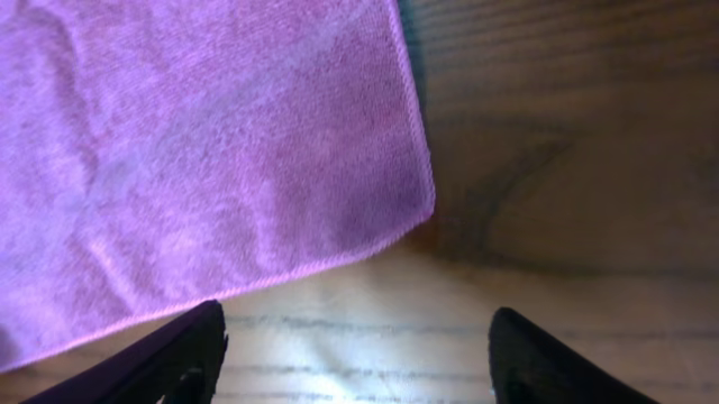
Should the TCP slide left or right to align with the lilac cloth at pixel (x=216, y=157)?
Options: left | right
left
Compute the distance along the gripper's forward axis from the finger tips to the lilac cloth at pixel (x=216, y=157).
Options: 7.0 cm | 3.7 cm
7.0 cm
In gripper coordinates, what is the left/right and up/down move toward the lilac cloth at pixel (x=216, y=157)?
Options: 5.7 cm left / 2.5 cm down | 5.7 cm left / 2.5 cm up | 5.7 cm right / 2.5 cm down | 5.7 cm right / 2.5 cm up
5.7 cm left / 2.5 cm up
